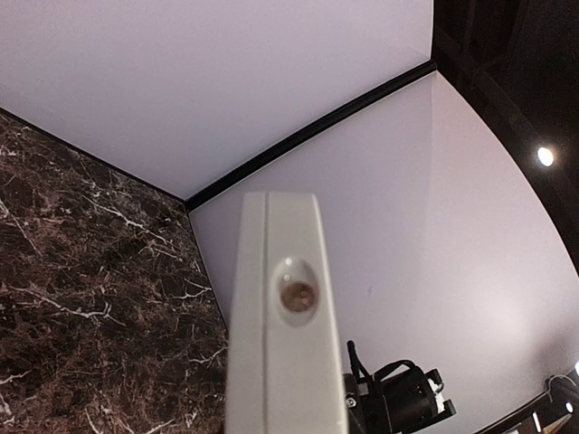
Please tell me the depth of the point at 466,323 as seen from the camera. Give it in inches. Close to 26.0 in.
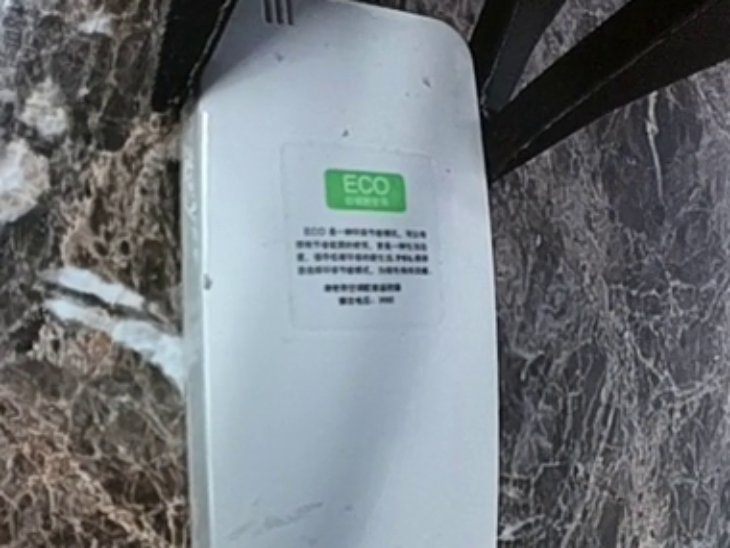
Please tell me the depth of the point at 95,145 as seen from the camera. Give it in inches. Close to 4.2 in.
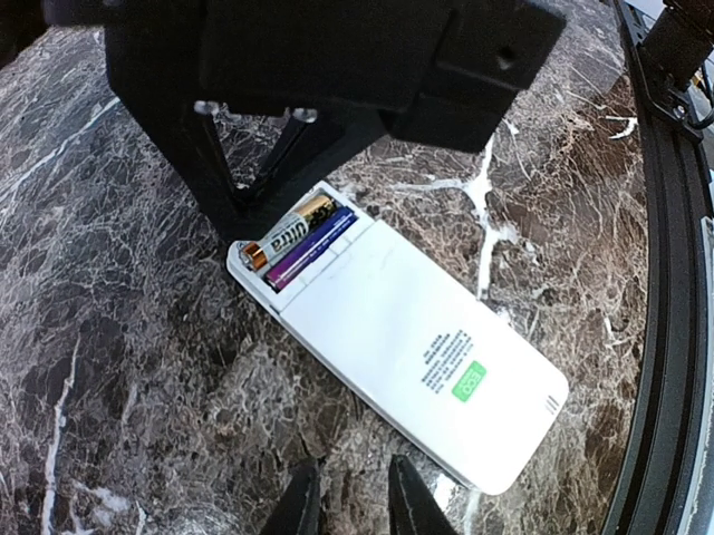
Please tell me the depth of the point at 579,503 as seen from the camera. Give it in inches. Close to 4.7 in.
